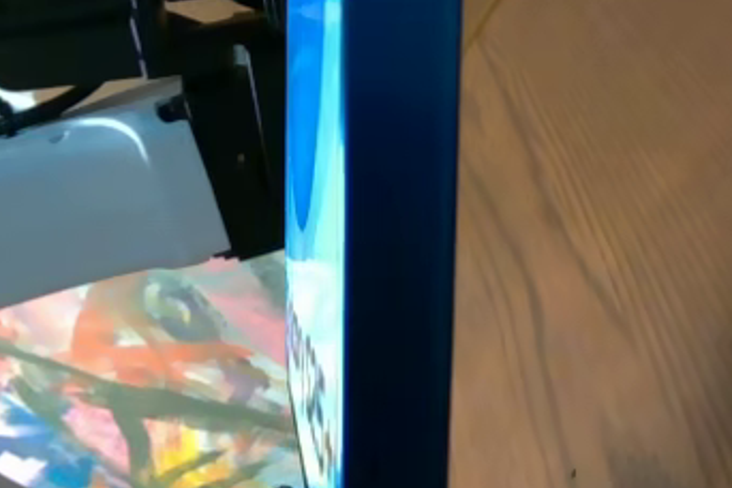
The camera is twenty-eight centimetres above the work surface.
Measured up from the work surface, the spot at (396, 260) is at twenty-six centimetres.
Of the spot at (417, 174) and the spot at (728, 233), the spot at (728, 233) is lower.
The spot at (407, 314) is twenty-six centimetres above the work surface.
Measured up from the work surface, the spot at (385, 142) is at twenty-seven centimetres.
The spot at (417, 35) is twenty-seven centimetres above the work surface.
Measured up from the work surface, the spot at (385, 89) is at twenty-seven centimetres.
